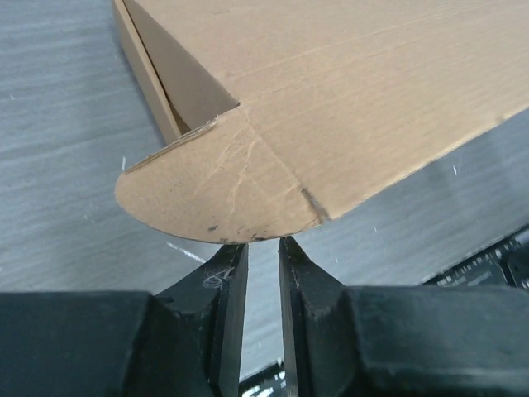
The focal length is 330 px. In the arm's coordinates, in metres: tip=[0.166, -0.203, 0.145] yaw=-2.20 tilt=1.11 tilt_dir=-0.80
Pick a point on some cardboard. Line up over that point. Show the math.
Cardboard: at (276, 98)
Going straight down, the gripper lands at: (208, 249)
Gap right in the picture ≈ -0.004 m
Gap up in the picture ≈ 0.053 m
Picture right, in the arm's axes = (cos(yaw), sin(yaw)) = (cos(-2.20), sin(-2.20)) = (-0.589, -0.808)
Picture up, in the arm's axes = (-sin(yaw), cos(yaw)) = (0.808, -0.589)
Move = gap right × picture right + gap up × picture up = -0.004 × (-0.589, -0.808) + 0.053 × (0.808, -0.589) = (0.045, -0.028) m
New position = tip + move = (0.166, -0.203) + (0.045, -0.028) = (0.211, -0.231) m
Length of the move = √(0.045² + (-0.028)²) = 0.053 m
Lined up before moving (within 0.02 m)? 0.053 ≥ 0.02, so no
